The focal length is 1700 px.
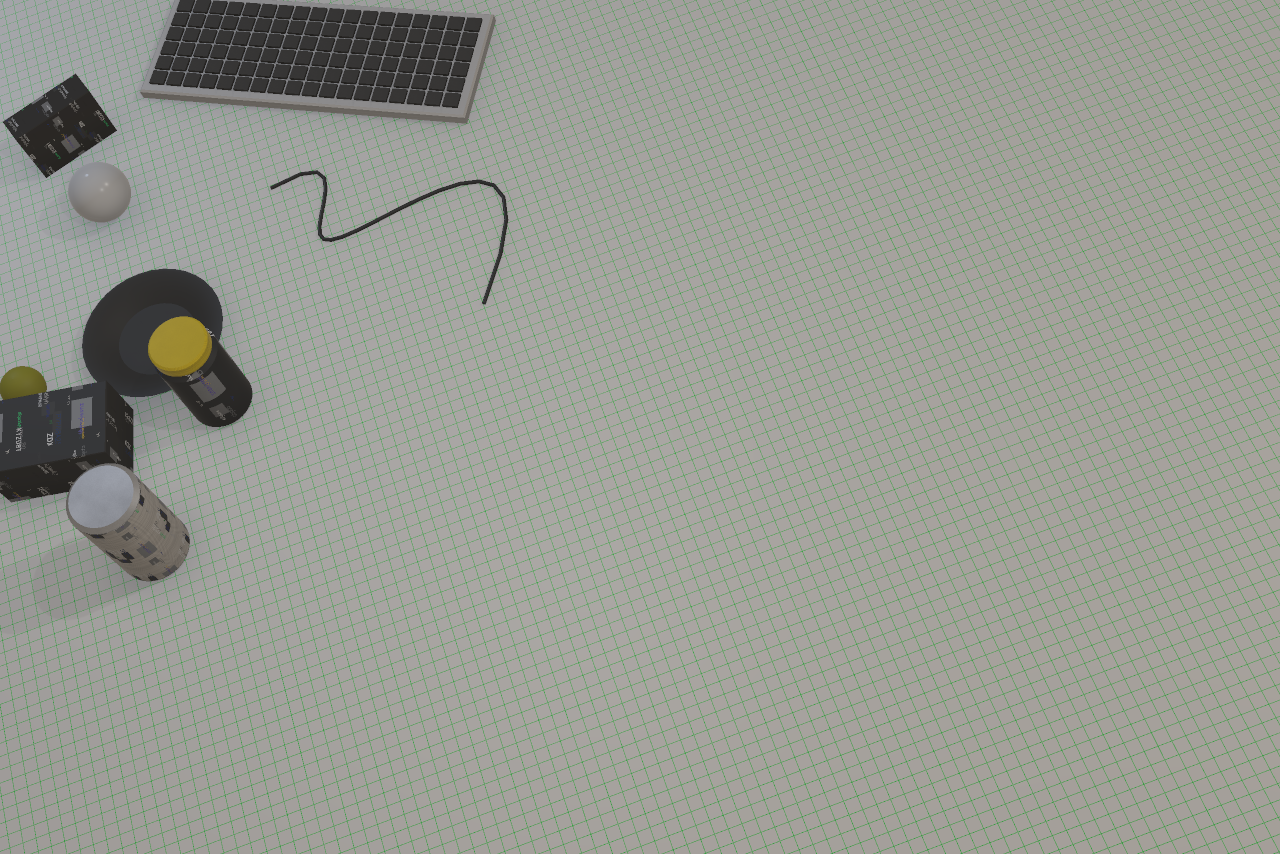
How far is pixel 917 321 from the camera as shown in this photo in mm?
1553

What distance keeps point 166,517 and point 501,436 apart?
1.002ft

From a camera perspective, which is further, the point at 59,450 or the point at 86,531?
the point at 59,450

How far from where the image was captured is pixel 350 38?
5.815 feet

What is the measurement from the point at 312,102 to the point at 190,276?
0.226m

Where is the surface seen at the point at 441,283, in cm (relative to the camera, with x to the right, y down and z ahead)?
(-19.1, -13.8, 164.3)

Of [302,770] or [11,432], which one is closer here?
[302,770]

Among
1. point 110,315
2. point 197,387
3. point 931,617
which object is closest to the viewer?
point 931,617

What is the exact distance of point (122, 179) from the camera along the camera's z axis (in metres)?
1.700

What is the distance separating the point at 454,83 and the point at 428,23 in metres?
0.088

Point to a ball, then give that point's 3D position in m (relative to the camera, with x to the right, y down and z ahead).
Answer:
[99, 192], at (-0.534, -0.232, 1.682)

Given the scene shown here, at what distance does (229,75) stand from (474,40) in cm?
26.1

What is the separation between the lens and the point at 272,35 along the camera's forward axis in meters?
1.785

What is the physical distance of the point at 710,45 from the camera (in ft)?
5.647

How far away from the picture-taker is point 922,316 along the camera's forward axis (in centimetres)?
155.4

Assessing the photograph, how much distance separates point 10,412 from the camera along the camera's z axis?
1.572 metres

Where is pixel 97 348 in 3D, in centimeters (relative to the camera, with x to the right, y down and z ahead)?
(-52.5, -7.6, 165.0)

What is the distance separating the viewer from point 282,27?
1.788 meters
